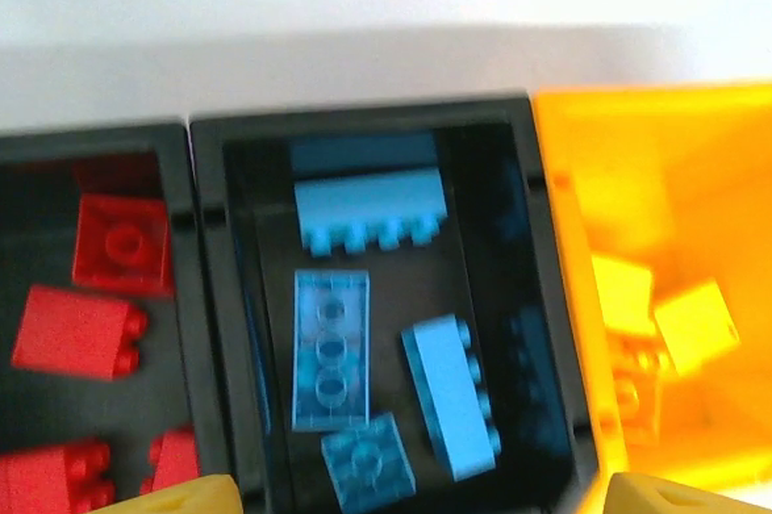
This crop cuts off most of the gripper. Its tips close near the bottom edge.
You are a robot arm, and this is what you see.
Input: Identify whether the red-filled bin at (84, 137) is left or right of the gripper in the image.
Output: left
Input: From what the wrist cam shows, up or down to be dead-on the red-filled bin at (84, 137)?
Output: up
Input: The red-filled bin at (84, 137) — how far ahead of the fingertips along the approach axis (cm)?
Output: approx. 9.9 cm
